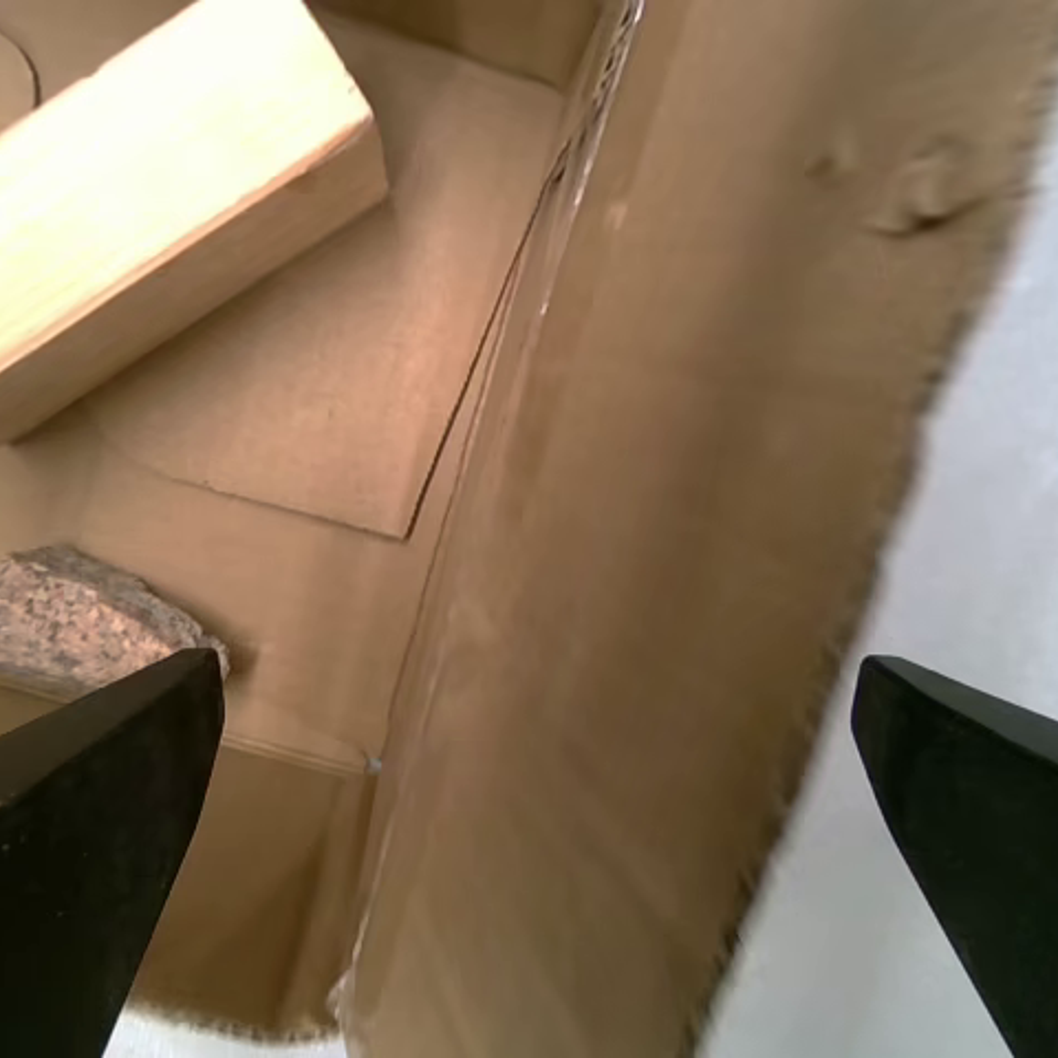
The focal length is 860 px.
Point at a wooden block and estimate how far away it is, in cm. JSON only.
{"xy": [219, 148], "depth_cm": 16.5}
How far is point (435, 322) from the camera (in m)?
0.230
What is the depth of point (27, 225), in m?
0.165
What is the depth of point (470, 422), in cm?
23.5
